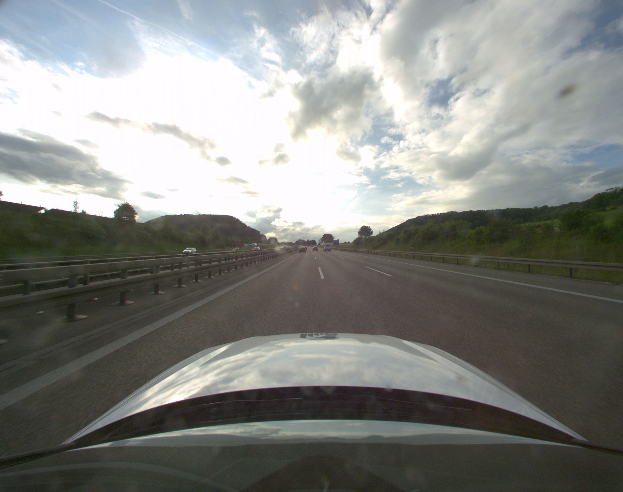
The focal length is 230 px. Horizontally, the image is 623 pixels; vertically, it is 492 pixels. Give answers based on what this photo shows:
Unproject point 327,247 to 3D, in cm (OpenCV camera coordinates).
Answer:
(358, 80, 7096)

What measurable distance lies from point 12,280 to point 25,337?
99 centimetres

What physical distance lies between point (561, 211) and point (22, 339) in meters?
28.1

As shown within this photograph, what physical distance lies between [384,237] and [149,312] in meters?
55.7

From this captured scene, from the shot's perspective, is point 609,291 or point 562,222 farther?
point 562,222

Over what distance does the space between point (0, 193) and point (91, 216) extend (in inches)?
904

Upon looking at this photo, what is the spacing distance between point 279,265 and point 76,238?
34.5 m

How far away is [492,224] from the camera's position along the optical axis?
23.9 m

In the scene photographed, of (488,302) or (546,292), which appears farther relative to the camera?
(546,292)

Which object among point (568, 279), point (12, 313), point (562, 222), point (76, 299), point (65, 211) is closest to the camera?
point (12, 313)

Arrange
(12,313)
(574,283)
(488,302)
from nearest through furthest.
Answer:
(12,313) < (488,302) < (574,283)

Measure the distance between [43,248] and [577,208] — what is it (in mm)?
53399

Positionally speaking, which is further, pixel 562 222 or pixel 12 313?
pixel 562 222

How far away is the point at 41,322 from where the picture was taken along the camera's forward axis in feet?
15.1

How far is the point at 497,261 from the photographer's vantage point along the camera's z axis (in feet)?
54.4

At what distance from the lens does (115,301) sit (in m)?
6.45

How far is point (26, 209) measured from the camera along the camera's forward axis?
113ft

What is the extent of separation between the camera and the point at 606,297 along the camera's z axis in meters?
6.32

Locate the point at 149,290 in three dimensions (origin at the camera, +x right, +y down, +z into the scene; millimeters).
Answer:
(-5672, 1557, 7959)

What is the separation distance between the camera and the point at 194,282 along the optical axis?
393 inches

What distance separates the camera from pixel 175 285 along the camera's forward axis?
8.82 meters

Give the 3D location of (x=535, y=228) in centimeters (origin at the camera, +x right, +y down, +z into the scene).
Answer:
(1942, -140, 2061)

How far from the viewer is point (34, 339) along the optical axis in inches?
154
